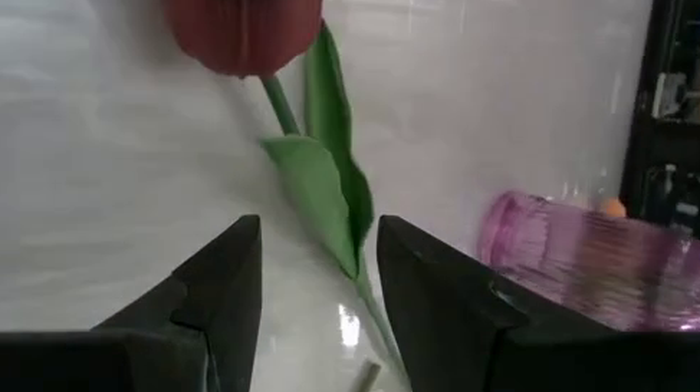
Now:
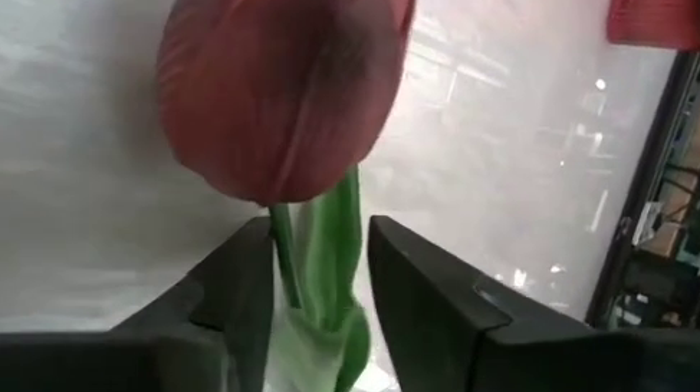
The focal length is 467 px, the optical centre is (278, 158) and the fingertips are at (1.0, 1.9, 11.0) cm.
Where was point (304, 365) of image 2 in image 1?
[313, 212]
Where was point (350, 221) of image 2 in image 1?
[339, 95]
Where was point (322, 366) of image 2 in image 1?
[331, 204]
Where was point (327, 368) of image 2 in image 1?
[335, 205]
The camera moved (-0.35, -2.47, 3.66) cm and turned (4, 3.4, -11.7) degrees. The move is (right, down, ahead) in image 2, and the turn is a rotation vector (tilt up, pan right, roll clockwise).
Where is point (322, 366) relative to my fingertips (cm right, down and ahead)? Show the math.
In image 1: (331, 204)
Lens distortion: small
Corrected for the turn = (331, 204) rotated by (-4, -3.4, 11.7) degrees = (290, 244)
Shift in y = 244 - 366 = -122 px
Pixels from centre = 244 - 158 = 86 px
Depth = (focal length · move down - pixels from centre · move ahead) / shift = (467 · (-2.47) - 86 · 3.66) / (-122) = (-1153.49 - 314.76) / (-122) = -1468.25 / (-122) = 12.0 cm
Right of the camera = (x - centre x) · depth / focal length = (322 - 278) · 12.0 / 467 = 1.1 cm
Down from the camera = (y - centre y) · depth / focal length = (366 - 158) · 12.0 / 467 = 5.3 cm
Offset = (right, down, depth) - fingertips = (1.1, 5.3, 12.0) - (1.0, 1.9, 11.0) = (0.1, 3.4, 1.0) cm
Between the fingers? no
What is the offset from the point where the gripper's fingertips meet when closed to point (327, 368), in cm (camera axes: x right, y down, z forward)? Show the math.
In image 1: (335, 205)
Lens distortion: small
Corrected for the turn = (335, 205) rotated by (-4, -3.4, 11.7) degrees = (294, 246)
Shift in y = 246 - 368 = -122 px
Pixels from centre = 246 - 158 = 88 px
Depth = (focal length · move down - pixels from centre · move ahead) / shift = (467 · (-2.47) - 88 · 3.66) / (-122) = (-1153.49 - 322.08) / (-122) = -1475.57 / (-122) = 12.1 cm
Right of the camera = (x - centre x) · depth / focal length = (327 - 278) · 12.1 / 467 = 1.3 cm
Down from the camera = (y - centre y) · depth / focal length = (368 - 158) · 12.1 / 467 = 5.4 cm
Offset = (right, down, depth) - fingertips = (1.3, 5.4, 12.1) - (1.0, 1.9, 11.0) = (0.3, 3.5, 1.1) cm
Between the fingers? no
